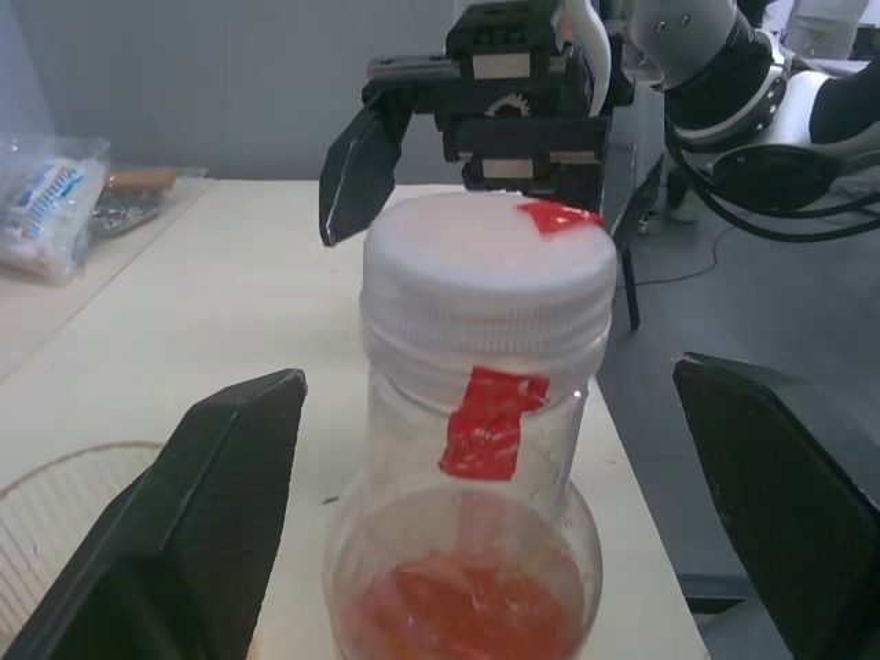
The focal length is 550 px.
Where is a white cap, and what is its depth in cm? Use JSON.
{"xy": [469, 289], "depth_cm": 6.8}
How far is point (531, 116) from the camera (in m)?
0.19
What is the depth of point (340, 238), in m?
0.16
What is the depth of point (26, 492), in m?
0.17
